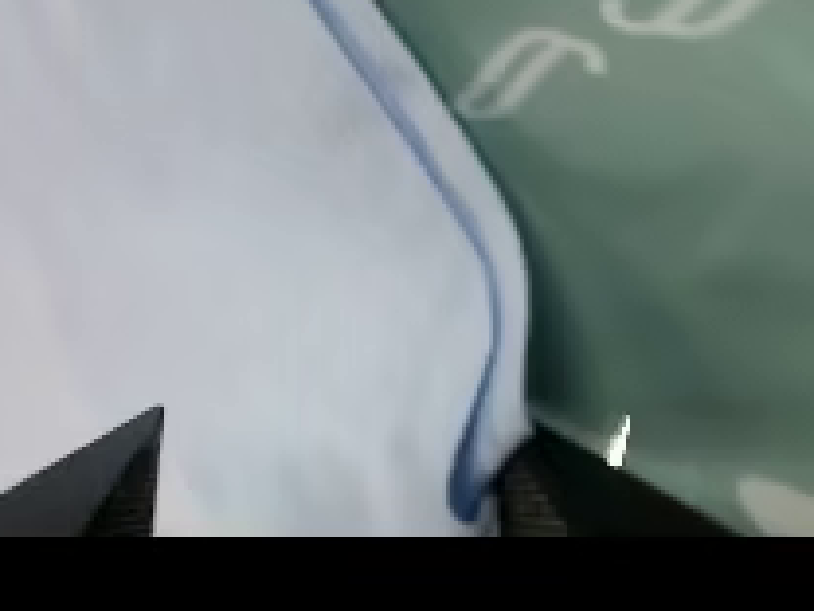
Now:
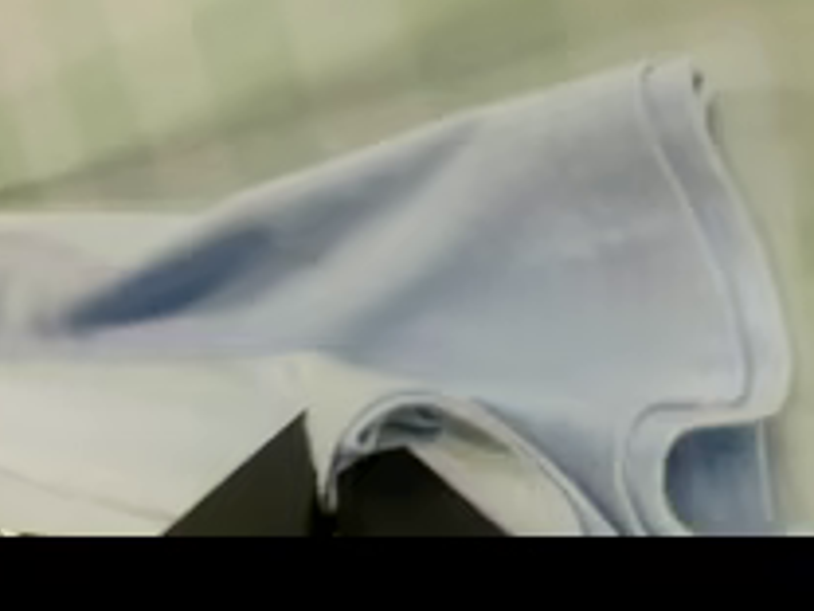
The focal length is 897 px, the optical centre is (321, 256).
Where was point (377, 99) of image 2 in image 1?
out of view
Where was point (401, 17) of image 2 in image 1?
out of view
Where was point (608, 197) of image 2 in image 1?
out of view
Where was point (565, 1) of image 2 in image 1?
out of view
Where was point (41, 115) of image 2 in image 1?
out of view
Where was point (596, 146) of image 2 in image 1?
out of view
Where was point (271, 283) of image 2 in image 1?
out of view
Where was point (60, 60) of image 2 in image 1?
out of view
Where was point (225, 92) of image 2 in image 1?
out of view
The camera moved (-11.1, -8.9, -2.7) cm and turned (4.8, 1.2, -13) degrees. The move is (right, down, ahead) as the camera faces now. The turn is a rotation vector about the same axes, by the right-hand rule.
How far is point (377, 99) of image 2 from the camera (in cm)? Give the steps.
Match in image 1: out of view, so can't triangulate
Depth by eye ≈ 23.3 cm
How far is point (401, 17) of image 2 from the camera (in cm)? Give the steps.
Match in image 1: out of view, so can't triangulate
Depth by eye ≈ 22.0 cm
